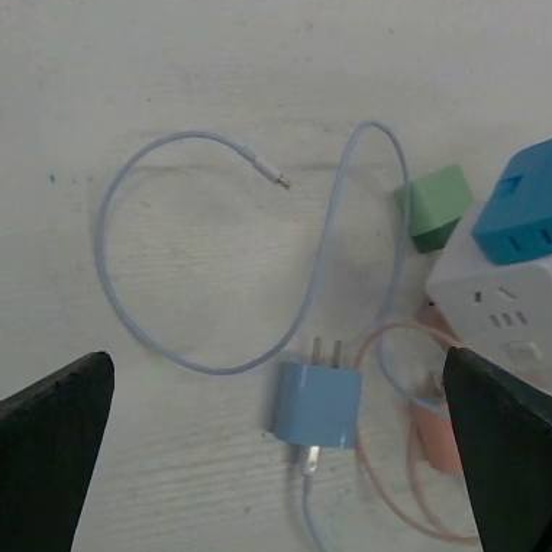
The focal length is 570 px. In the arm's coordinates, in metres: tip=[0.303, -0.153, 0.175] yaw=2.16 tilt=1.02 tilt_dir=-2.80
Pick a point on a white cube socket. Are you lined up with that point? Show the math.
White cube socket: pixel (525, 316)
Where the gripper would land if it went straight down: (175, 346)
Gap right in the picture ≈ 0.118 m
Gap up in the picture ≈ 0.014 m
Picture right, in the arm's axes = (cos(yaw), sin(yaw)) = (cos(2.16), sin(2.16)) = (-0.556, 0.831)
Picture up, in the arm's axes = (-sin(yaw), cos(yaw)) = (-0.831, -0.556)
Move = gap right × picture right + gap up × picture up = 0.118 × (-0.556, 0.831) + 0.014 × (-0.831, -0.556) = (-0.077, 0.090) m
Goal = tip + move = (0.303, -0.153) + (-0.077, 0.090) = (0.226, -0.063) m
Distance to move = √((-0.077)² + 0.090²) = 0.118 m
Lined up (within 0.02 m)? 0.118 ≥ 0.02, so no
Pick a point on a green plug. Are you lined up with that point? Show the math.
Green plug: pixel (441, 194)
Where the gripper would land if it went straight down: (175, 346)
Gap right in the picture ≈ 0.151 m
Gap up in the picture ≈ 0.091 m
Picture right, in the arm's axes = (cos(yaw), sin(yaw)) = (cos(2.16), sin(2.16)) = (-0.556, 0.831)
Picture up, in the arm's axes = (-sin(yaw), cos(yaw)) = (-0.831, -0.556)
Move = gap right × picture right + gap up × picture up = 0.151 × (-0.556, 0.831) + 0.091 × (-0.831, -0.556) = (-0.160, 0.075) m
Goal = tip + move = (0.303, -0.153) + (-0.160, 0.075) = (0.143, -0.078) m
Distance to move = √((-0.160)² + 0.075²) = 0.177 m
Lined up (within 0.02 m)? 0.177 ≥ 0.02, so no
